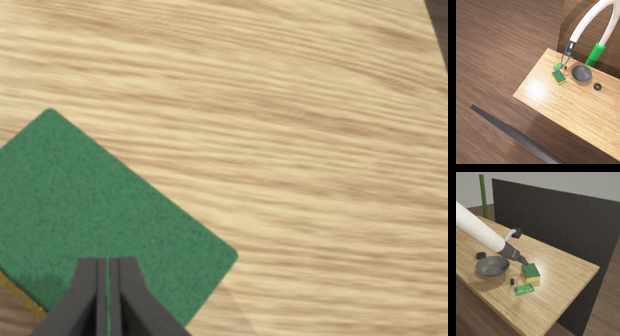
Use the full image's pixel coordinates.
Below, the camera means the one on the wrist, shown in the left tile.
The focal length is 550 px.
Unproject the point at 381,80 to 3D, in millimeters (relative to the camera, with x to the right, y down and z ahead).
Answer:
(102, -53, 343)

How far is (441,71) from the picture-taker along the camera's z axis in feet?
1.201

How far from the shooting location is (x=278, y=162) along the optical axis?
28.9 cm

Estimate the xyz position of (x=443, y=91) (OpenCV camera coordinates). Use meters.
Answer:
(0.152, -0.047, 0.357)

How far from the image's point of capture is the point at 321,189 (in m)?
0.289

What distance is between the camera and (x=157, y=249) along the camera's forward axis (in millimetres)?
215

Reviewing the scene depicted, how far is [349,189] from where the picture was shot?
11.57 inches

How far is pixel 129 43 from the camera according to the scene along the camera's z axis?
0.982 feet

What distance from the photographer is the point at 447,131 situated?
1.111ft

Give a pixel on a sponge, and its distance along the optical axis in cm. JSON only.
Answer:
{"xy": [75, 215], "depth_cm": 21.1}

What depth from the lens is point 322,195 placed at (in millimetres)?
287
